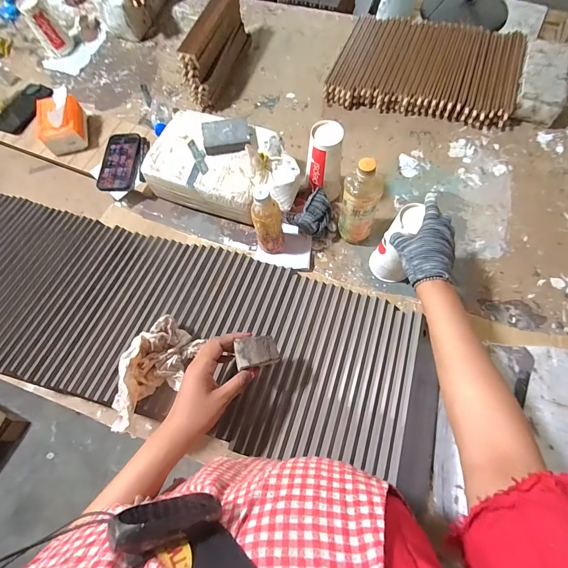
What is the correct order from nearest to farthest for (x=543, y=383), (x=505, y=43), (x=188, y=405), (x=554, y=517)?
(x=554, y=517)
(x=188, y=405)
(x=543, y=383)
(x=505, y=43)

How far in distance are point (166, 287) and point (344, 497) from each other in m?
0.46

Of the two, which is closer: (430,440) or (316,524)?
(316,524)

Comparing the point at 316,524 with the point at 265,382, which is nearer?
the point at 316,524

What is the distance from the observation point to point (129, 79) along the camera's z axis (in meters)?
0.96

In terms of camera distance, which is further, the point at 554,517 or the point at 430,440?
the point at 430,440

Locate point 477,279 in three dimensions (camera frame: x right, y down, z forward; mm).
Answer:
(408, -9, 680)

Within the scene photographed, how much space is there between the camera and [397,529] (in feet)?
0.70

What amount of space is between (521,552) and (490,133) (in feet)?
2.91

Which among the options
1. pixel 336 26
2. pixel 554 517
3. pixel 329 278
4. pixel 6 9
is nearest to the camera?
pixel 554 517

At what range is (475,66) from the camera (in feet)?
2.68

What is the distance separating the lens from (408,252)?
49.4cm

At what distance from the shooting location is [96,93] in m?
0.94

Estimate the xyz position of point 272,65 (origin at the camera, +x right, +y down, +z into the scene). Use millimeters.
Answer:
(-33, -631, 932)

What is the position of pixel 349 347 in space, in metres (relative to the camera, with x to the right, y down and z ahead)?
(0.107, 0.103, 0.526)

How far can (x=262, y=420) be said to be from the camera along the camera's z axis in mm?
481

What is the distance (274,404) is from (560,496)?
0.33m

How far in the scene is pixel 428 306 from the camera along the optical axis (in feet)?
1.46

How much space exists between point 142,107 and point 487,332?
3.391 ft

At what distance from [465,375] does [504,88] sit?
0.79m

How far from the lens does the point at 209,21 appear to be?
0.79m

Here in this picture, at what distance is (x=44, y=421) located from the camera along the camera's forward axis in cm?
145.2

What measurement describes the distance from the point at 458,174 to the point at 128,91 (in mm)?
938
